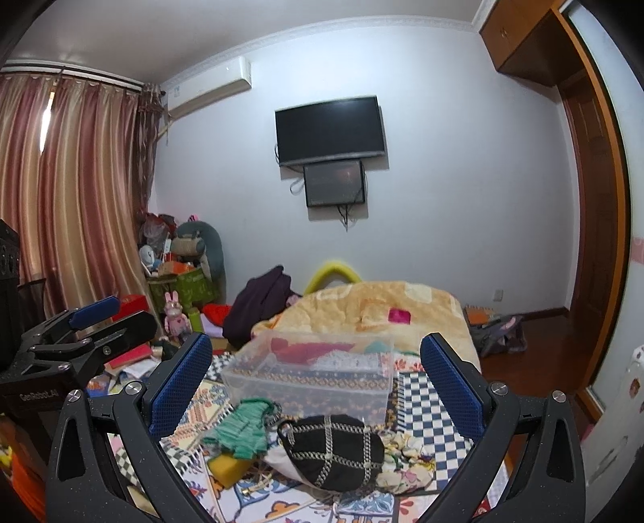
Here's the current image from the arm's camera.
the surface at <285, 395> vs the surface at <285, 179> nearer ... The surface at <285, 395>
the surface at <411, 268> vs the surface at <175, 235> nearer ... The surface at <411, 268>
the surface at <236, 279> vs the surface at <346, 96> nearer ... The surface at <346, 96>
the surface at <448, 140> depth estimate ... 1.37 meters
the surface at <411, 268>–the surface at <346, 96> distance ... 1.33 meters
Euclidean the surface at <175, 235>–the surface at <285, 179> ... 1.08 meters
